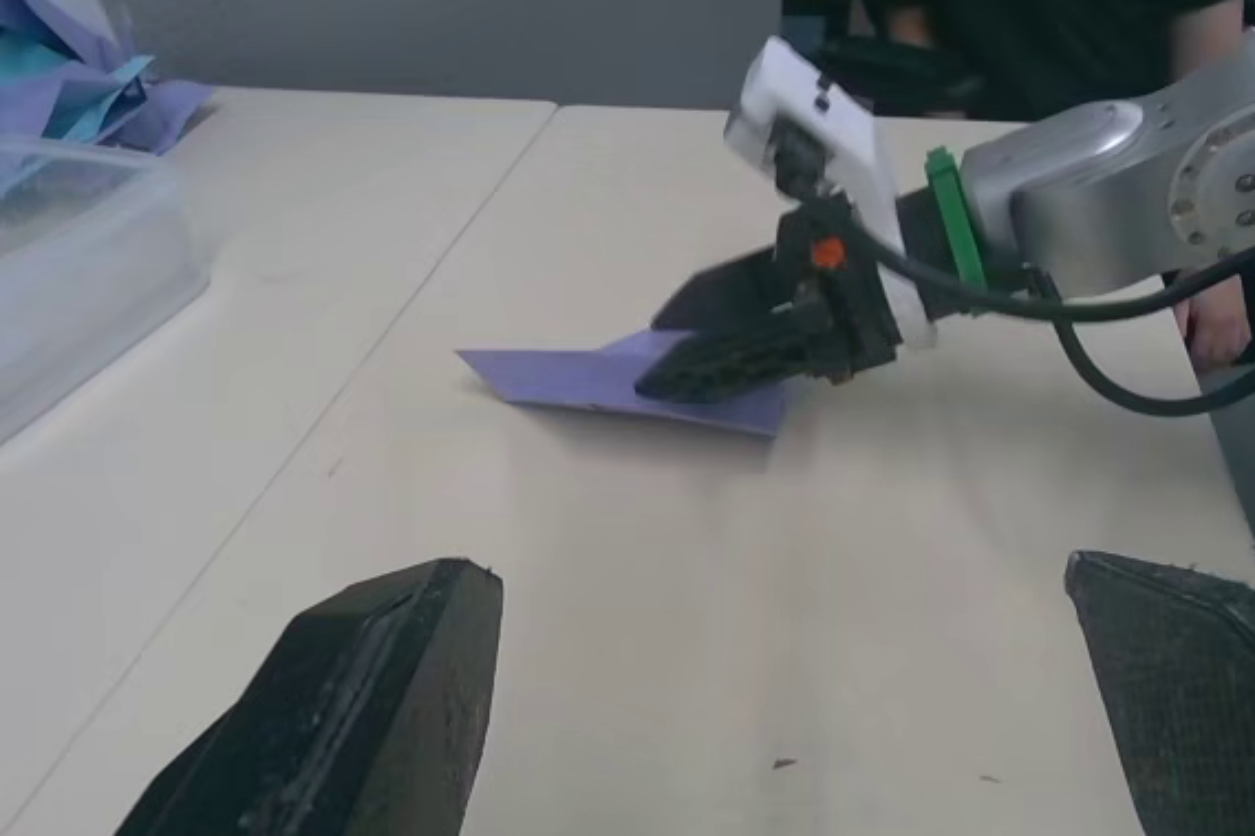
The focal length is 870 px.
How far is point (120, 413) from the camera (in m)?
0.38
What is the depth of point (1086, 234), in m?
0.27
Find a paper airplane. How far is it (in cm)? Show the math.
Pixel: (578, 378)
Edge pixels: (619, 414), (630, 335)
Size in the image = √((630 − 619)² + (414 − 335)²) = 80 px
Physical size ≈ 3.3 cm
Distance from the camera = focal length × physical size ÷ size in the image = 870 × 3.3 ÷ 80 = 35.9 cm
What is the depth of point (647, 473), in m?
0.34
